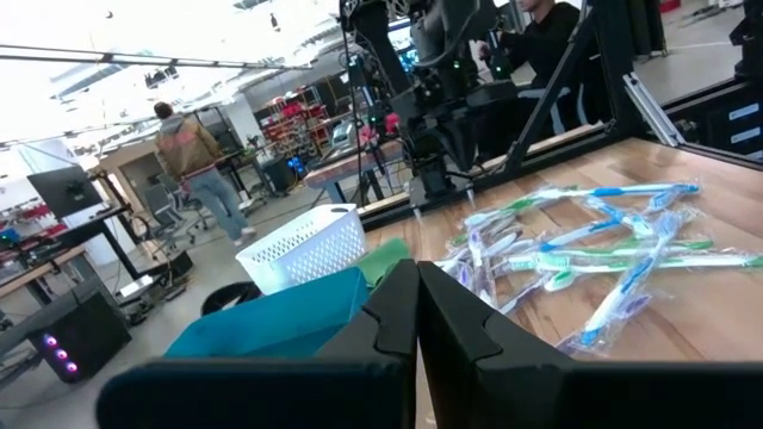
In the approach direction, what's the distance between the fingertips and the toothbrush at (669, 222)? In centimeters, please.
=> 26.6
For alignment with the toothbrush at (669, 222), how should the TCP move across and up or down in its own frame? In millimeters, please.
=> right 277, then down 80
